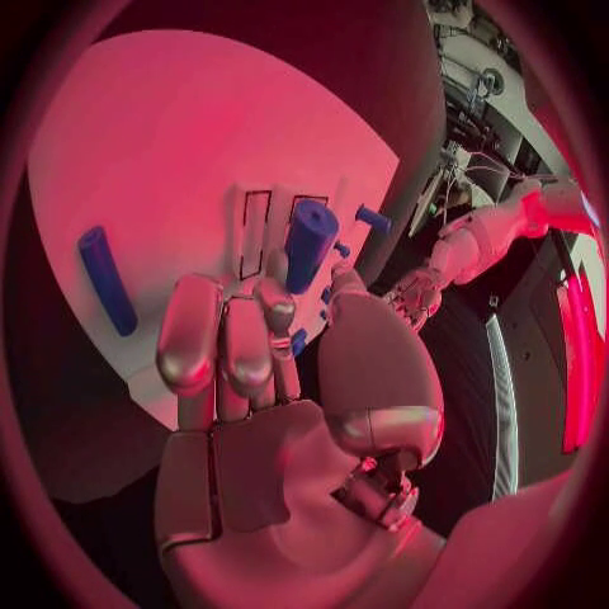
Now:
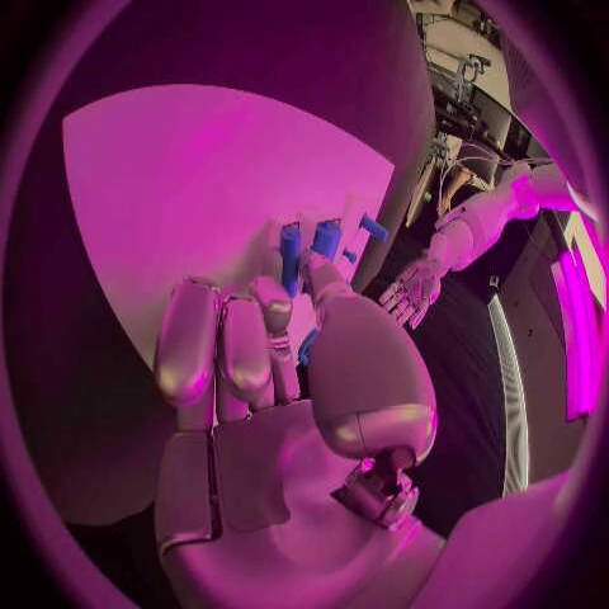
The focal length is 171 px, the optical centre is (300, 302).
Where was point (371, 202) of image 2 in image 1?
[373, 196]
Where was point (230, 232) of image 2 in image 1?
[181, 193]
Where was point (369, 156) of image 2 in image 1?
[371, 138]
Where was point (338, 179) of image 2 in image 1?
[330, 153]
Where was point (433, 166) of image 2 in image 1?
[440, 178]
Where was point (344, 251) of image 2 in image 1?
[336, 244]
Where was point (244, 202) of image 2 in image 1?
[200, 157]
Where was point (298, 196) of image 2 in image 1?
[276, 161]
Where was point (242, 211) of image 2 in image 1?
[198, 168]
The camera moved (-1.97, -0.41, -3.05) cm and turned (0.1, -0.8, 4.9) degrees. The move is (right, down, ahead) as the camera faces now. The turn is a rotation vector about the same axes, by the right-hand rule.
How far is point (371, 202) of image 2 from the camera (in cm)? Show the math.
In image 1: (373, 196)
Lens distortion: too large to triangulate
Depth by eye ~ 25.0 cm
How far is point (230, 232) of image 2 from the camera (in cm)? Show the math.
In image 1: (181, 193)
Lens distortion: too large to triangulate
Depth by eye ~ 10.1 cm
